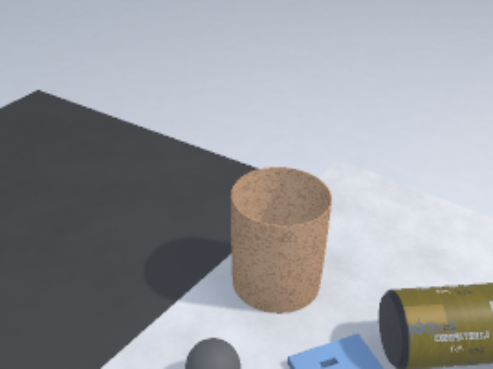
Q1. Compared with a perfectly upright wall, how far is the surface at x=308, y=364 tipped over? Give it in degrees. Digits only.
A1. 90

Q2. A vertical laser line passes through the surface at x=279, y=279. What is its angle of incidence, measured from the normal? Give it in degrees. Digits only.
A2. 89

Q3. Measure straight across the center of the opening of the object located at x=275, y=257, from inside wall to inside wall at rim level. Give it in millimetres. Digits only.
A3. 89

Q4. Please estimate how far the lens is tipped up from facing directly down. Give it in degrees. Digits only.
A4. 55

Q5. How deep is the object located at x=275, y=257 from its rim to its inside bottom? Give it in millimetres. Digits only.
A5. 101

